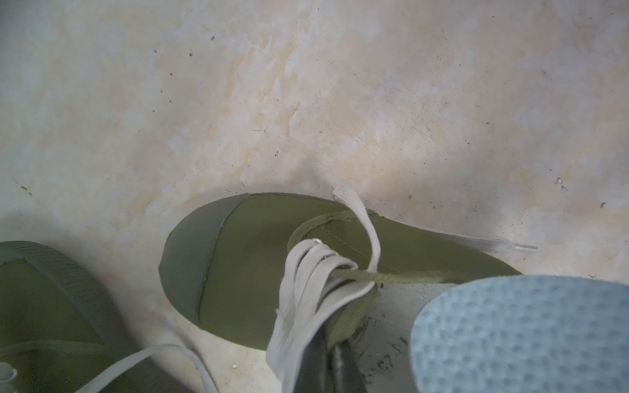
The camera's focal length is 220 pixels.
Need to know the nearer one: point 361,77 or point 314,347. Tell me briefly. Looks like point 314,347.
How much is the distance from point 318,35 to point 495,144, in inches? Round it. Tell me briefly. 6 inches or so.
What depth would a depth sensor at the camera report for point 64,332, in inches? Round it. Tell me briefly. 6 inches, roughly.
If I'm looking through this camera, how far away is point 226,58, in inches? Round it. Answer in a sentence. I'd estimate 7 inches.
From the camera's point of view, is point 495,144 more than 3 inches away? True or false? True.
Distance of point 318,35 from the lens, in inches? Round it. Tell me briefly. Maybe 7 inches.
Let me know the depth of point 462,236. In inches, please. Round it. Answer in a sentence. The depth is 7 inches.
